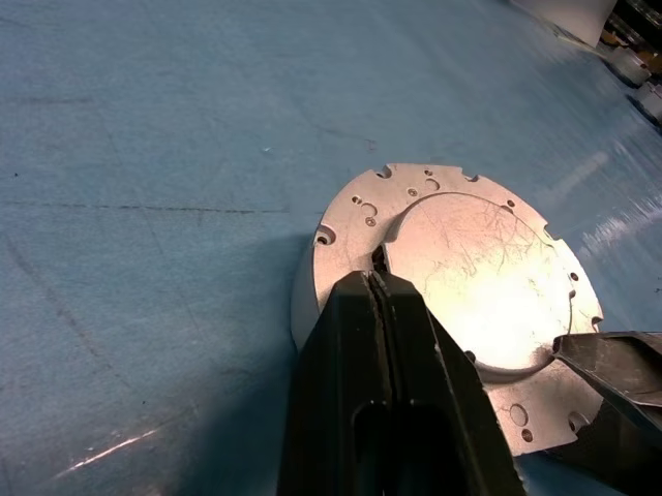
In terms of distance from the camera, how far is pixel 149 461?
0.327 ft

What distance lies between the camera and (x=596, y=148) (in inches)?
18.13

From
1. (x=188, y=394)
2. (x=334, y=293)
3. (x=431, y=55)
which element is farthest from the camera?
(x=431, y=55)

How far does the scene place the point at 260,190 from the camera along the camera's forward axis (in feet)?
0.558

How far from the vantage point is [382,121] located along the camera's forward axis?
0.255 meters

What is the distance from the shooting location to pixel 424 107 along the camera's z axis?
29.8 centimetres

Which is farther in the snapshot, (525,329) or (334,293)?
(525,329)

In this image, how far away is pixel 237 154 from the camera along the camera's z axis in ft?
0.577

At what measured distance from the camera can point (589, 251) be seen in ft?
0.965

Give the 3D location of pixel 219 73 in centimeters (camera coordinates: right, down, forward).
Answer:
(-5.5, -8.9, 20.3)

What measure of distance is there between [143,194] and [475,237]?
11.3cm

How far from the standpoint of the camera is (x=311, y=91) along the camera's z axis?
235 mm

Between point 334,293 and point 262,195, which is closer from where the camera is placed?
point 334,293

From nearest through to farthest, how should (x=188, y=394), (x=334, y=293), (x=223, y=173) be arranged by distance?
(x=334, y=293), (x=188, y=394), (x=223, y=173)

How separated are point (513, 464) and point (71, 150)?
0.155 m

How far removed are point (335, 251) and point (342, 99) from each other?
0.160 m

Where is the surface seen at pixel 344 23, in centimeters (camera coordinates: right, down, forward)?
(1.2, -17.8, 31.5)

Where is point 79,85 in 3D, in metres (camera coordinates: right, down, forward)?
(-0.097, -0.064, 0.156)

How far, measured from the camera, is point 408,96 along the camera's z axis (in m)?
0.294

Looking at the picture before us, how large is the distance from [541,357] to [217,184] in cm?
12.7

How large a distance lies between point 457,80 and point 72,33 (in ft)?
0.991

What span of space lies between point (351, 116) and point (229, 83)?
0.073 meters

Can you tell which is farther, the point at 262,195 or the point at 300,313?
the point at 262,195
